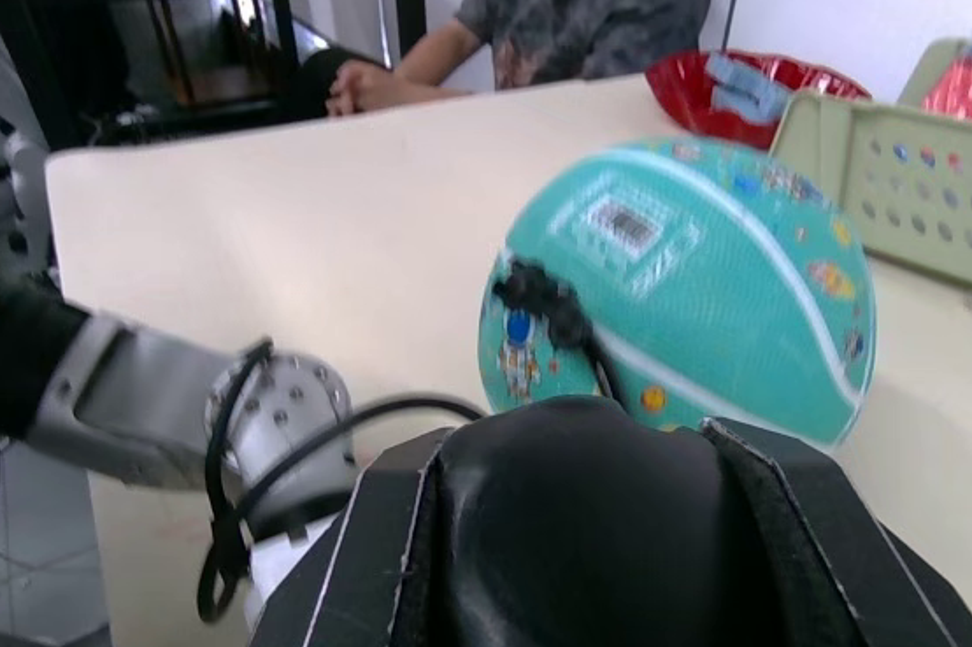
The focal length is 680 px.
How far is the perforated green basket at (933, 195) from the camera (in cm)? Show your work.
True size ≈ 10.3 cm
Endpoints: (913, 263), (956, 120)
Size in the image = √((956 − 913)² + (263 − 120)²) = 149 px
Depth = focal length × true size / size in the image = 680 × 10.3 / 149 = 47.0 cm
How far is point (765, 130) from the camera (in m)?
0.690
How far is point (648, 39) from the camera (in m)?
1.086
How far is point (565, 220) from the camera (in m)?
0.283
